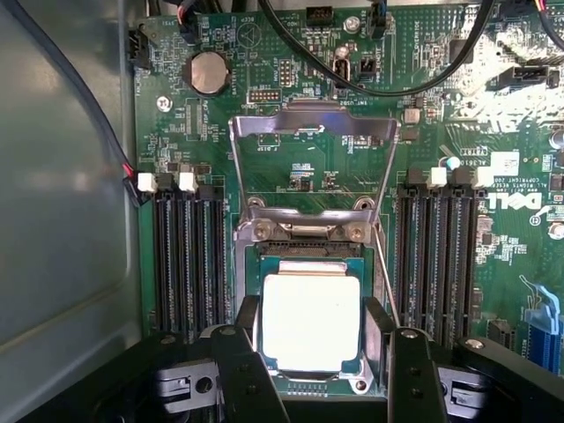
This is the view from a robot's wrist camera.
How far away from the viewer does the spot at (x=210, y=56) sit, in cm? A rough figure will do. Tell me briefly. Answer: 17 cm or so.
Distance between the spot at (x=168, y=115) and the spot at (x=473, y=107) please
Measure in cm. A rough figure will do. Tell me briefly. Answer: ~15 cm
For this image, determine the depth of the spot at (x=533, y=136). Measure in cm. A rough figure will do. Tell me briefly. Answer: Maybe 17 cm.
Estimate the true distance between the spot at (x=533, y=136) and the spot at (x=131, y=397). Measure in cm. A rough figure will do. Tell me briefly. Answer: ~20 cm
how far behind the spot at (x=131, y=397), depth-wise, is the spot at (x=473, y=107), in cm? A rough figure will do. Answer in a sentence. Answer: The gap is 8 cm.
